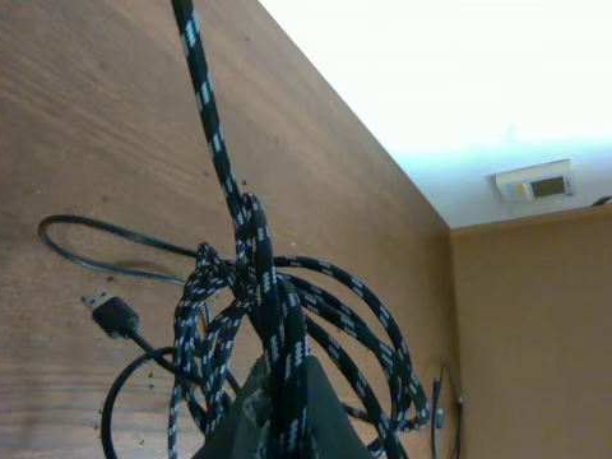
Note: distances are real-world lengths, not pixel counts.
> how far apart the point at [96, 35] and the point at [111, 231]
Somewhere around 13.2cm.
> What's the camera depth reading for the point at [111, 231]?
Its depth is about 25.6cm.
> So how far is the point at [564, 160] from the point at [119, 68]?
roughly 71.0cm
> How far from the camera would you say the point at [96, 35] is?
Estimated at 26.9cm.
> Need depth of the point at [18, 328] from the camera.
Roughly 20.4cm from the viewpoint.
